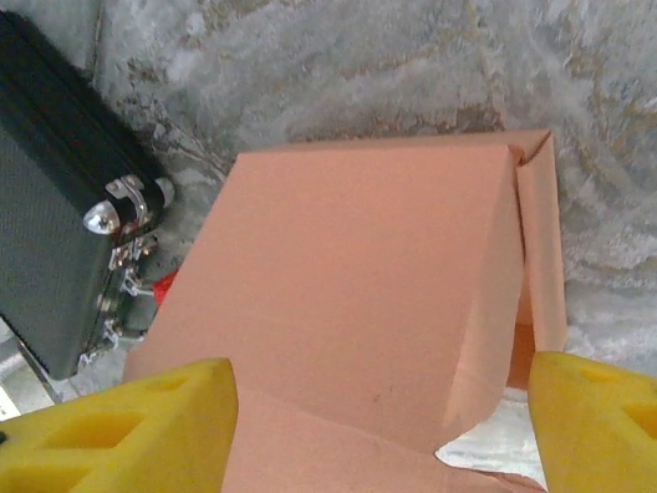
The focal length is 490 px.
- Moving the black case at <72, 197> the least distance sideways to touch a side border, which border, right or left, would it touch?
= left
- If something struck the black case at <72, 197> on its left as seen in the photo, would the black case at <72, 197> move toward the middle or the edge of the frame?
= the middle
